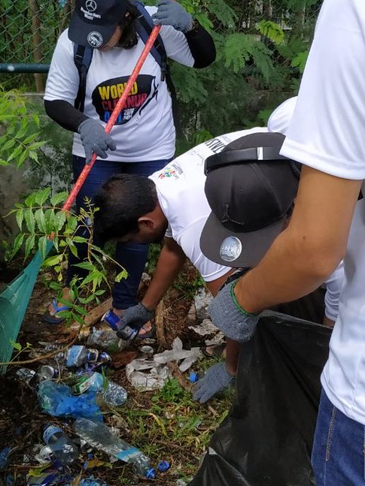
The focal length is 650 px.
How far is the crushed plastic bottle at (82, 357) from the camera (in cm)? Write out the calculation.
Edges: (55, 358), (110, 358)
Real span ≈ 26.2 cm
Apparent span = 110 - 55 = 55 px
Depth = focal length * real span / apparent span = 650 * 26.2 / 55 = 309.6 cm
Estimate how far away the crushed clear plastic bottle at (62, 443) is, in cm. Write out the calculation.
Edges: (44, 429), (74, 461)
Real span ≈ 16.8 cm
Apparent span = sqrt((74 - 44)^2 + (461 - 429)^2) = 44 px
Depth = focal length * real span / apparent span = 650 * 16.8 / 44 = 248.2 cm
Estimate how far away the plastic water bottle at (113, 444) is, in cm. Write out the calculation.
Edges: (76, 419), (152, 476)
Real span ≈ 37.4 cm
Apparent span = sqrt((152 - 76)^2 + (476 - 419)^2) = 95 px
Depth = focal length * real span / apparent span = 650 * 37.4 / 95 = 255.9 cm
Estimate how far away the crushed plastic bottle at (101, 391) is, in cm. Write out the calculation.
Edges: (78, 376), (126, 402)
Real span ≈ 24.3 cm
Apparent span = sqrt((126 - 78)^2 + (402 - 376)^2) = 55 px
Depth = focal length * real span / apparent span = 650 * 24.3 / 55 = 287.2 cm
